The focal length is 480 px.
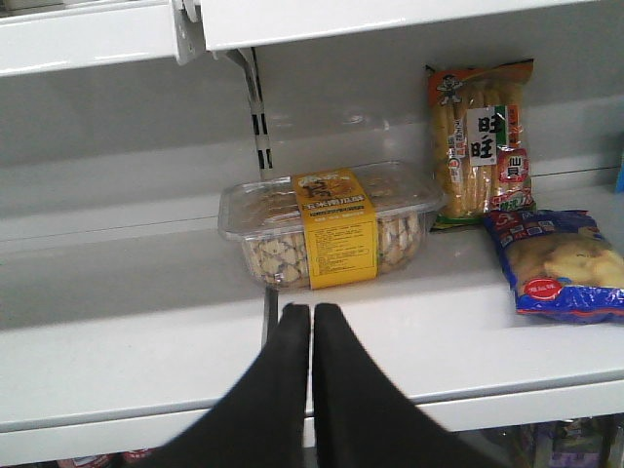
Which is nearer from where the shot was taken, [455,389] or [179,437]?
[179,437]

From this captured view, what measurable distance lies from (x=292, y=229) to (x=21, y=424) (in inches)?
11.17

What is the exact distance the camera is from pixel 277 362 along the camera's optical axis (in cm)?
8.7

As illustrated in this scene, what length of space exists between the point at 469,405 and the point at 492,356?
0.172 ft

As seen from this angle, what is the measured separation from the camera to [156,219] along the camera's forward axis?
2.331 ft

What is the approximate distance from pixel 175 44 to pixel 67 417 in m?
0.321

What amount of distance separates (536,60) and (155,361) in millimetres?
577

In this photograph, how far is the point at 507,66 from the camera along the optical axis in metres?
0.595

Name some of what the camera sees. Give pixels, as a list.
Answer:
- clear plastic biscuit tray (331, 229)

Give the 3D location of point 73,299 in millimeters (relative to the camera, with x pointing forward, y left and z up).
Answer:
(578, 283, -100)

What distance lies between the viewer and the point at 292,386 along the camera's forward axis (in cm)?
7.9

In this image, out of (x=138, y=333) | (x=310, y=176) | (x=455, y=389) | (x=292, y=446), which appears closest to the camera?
(x=292, y=446)

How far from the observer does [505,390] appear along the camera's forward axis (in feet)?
1.214

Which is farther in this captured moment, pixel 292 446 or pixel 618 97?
pixel 618 97

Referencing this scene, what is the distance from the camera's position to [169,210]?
704mm

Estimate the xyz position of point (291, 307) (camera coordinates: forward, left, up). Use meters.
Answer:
(0.111, 0.005, -0.021)

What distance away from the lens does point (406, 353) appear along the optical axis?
16.35 inches

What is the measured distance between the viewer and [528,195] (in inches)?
23.61
